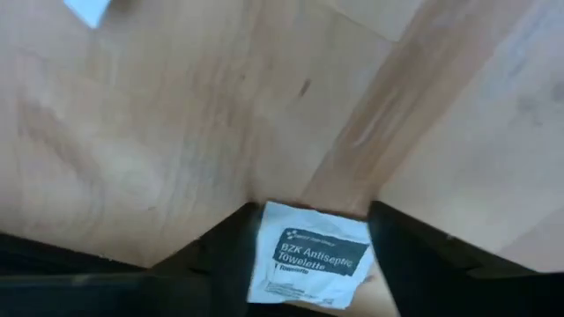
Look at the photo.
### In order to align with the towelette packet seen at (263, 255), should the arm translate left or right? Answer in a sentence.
Relative to the gripper, the towelette packet seen at (263, 255) is on the left.

